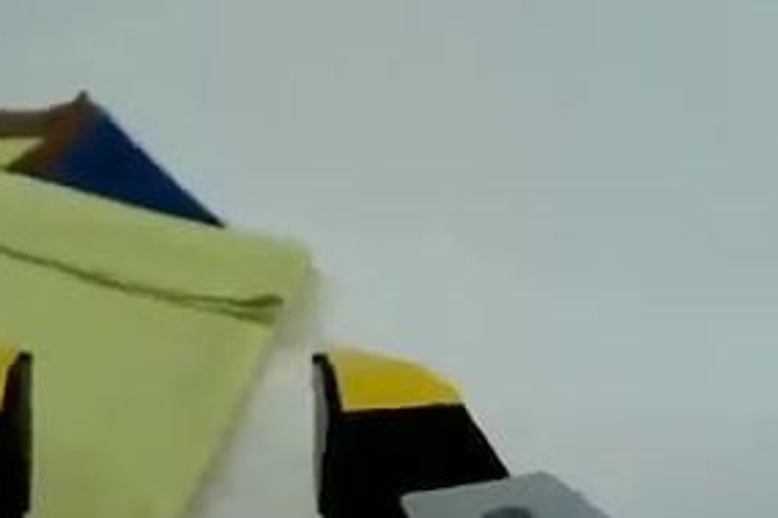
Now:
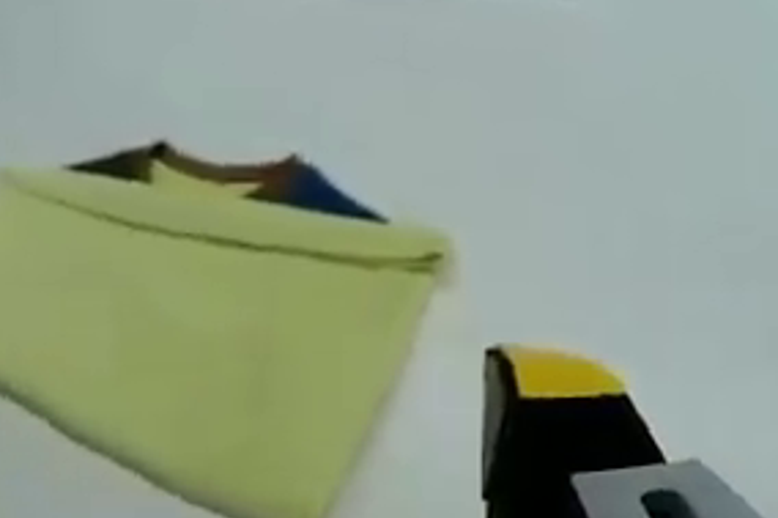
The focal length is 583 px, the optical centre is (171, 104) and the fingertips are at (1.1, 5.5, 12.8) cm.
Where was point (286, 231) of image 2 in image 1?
[39, 230]
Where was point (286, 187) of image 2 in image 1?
[67, 145]
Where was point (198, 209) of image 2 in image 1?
out of view
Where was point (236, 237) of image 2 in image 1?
out of view
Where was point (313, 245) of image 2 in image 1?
[63, 255]
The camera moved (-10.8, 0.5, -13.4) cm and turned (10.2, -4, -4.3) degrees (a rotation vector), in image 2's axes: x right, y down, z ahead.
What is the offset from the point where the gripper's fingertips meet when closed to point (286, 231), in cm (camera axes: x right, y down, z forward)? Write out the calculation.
Same point in image 1: (39, 230)
Lens distortion: small
Without the rotation = (39, 230) rotated by (-10.2, 4, 4.3) degrees = (62, 332)
Disparity in x = 62 - 286 = -224 px
Pixels from centre = 62 - 171 = -109 px
Depth = (focal length * move right - pixels from centre * move ahead) / disparity = (583 * (-10.8) - (-109) * (-13.4)) / (-224) = (-6296.4 - 1460.6) / (-224) = -7757 / (-224) = 34.6 cm
Right of the camera ~ 7.0 cm
Down from the camera ~ 7.8 cm
Offset = (right, down, depth) - fingertips = (7.0, 7.8, 34.6) - (1.1, 5.5, 12.8) = (5.9, 2.3, 21.8) cm
If I closed now, would that point be between the fingertips? no
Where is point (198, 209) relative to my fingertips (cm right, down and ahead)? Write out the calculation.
Same point in image 1: out of view, so can't triangulate
Depth by eye ~ 38.9 cm
Right of the camera = (x - centre x) * depth / focal length = (198 - 171) * 38.9 / 583 = 1.8 cm
Down from the camera = (y - centre y) * depth / focal length = (209 - 104) * 38.9 / 583 = 7.0 cm
Offset = (right, down, depth) - fingertips = (1.8, 7.0, 38.9) - (1.1, 5.5, 12.8) = (0.7, 1.5, 26.1) cm
If I closed now, would that point be between the fingertips? no
